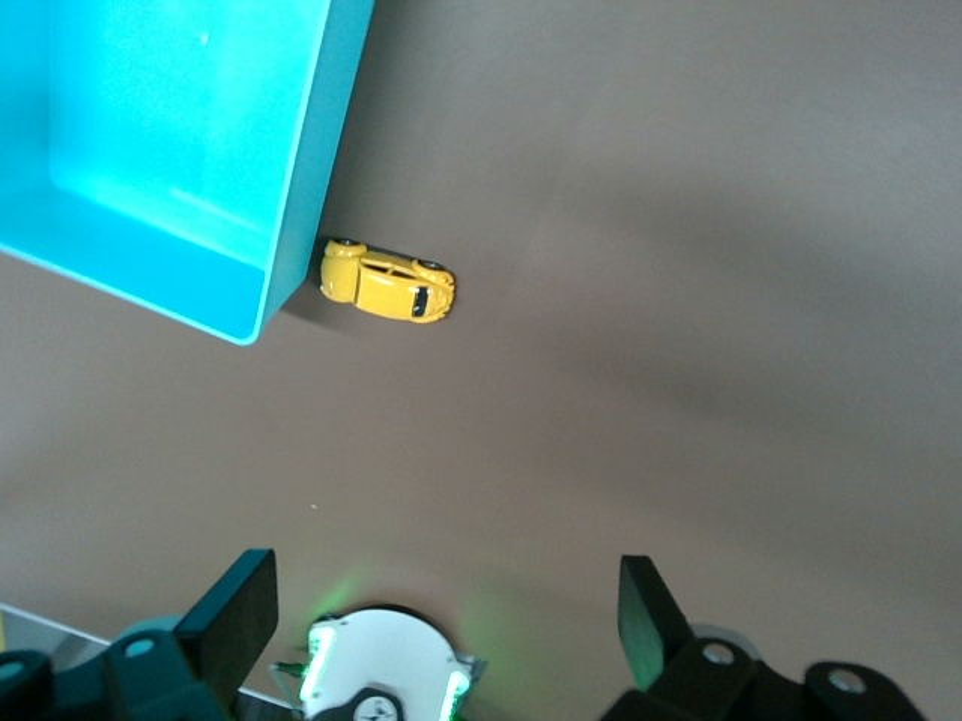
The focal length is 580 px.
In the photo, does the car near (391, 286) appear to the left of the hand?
yes

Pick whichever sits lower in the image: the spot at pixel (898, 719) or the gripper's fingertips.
the spot at pixel (898, 719)

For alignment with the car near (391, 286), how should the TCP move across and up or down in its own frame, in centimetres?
left by 6.1 and up by 9.8

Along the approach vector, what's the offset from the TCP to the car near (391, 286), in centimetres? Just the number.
28.2

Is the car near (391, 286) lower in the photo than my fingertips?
no

